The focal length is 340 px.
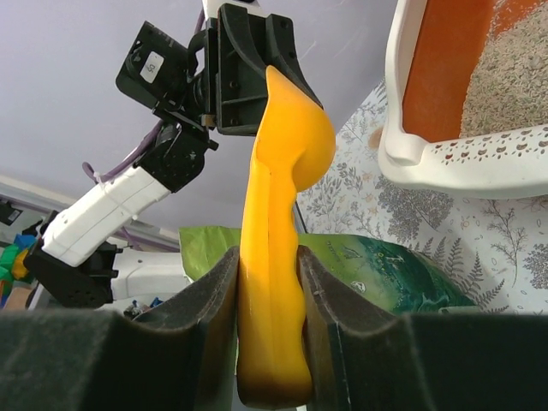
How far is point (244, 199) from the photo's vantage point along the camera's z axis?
0.867 metres

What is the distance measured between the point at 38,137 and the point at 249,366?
76.4 centimetres

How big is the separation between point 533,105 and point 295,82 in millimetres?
299

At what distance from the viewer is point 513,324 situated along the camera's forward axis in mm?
33

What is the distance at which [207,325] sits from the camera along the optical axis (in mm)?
65

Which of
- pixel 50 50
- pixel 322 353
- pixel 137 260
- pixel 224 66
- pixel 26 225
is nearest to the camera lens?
pixel 322 353

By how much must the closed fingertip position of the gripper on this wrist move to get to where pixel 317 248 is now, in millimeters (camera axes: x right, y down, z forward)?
(44, 20, 183)

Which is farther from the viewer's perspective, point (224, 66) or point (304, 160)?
point (224, 66)

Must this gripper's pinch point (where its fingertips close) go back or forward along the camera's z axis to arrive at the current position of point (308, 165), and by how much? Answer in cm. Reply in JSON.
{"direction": "forward", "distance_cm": 3.8}

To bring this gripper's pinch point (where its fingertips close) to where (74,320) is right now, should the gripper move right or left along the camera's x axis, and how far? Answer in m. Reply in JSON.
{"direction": "left", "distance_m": 0.019}

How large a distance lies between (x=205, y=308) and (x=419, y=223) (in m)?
0.453

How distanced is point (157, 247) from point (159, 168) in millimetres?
495

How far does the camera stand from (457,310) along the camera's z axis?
0.315m

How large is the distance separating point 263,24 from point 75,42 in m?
0.470

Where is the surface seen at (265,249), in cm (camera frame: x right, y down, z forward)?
(-0.3, 1.5, 12.8)

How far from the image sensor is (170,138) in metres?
0.378

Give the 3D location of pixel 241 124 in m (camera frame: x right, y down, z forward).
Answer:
(-0.027, -0.069, 0.275)

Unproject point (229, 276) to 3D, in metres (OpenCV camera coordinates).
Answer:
(-0.014, 0.021, 0.104)

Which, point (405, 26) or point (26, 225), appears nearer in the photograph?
point (405, 26)

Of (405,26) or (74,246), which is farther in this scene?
(74,246)

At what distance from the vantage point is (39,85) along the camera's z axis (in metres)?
0.615

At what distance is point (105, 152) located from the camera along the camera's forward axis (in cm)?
72.0

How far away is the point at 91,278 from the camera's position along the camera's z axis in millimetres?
457

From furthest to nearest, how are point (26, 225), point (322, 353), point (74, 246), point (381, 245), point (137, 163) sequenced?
1. point (26, 225)
2. point (74, 246)
3. point (137, 163)
4. point (381, 245)
5. point (322, 353)

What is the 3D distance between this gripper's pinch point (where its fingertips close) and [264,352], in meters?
0.052

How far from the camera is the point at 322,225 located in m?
0.657

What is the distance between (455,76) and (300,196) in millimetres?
387
